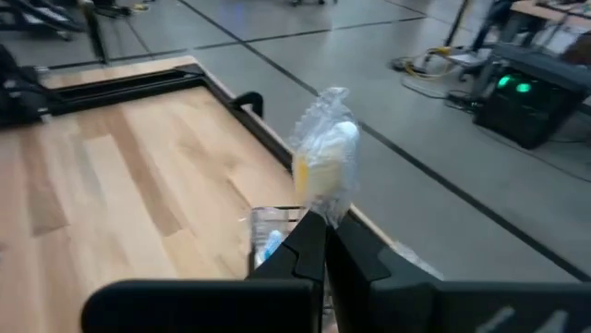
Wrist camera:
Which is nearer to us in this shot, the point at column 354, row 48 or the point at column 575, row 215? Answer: The point at column 575, row 215.
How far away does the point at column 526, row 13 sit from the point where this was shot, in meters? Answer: 2.16 metres.
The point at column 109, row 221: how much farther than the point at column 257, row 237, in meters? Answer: 0.10 metres.
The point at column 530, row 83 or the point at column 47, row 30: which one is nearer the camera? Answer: The point at column 530, row 83.
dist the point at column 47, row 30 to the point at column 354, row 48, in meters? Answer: 3.11 metres.
